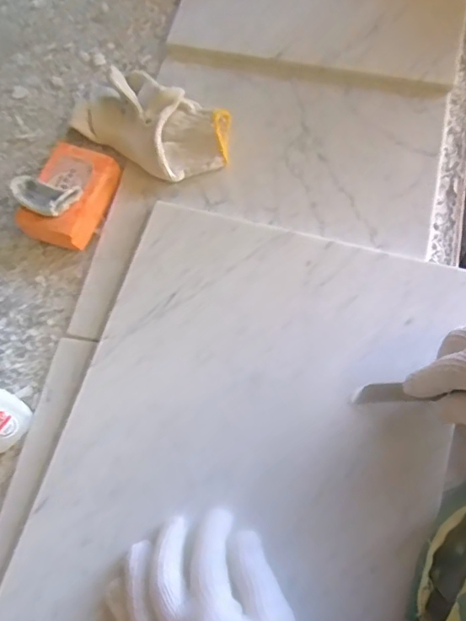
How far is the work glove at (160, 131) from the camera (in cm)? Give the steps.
Edges: (89, 99), (225, 165)
Real size ≈ 14.7 cm
Size in pixels = √((225 - 89)² + (165 - 99)²) = 151 px
Focal length ≈ 540 px
Depth = focal length · real size / size in pixels = 540 · 14.7 / 151 = 52.6 cm
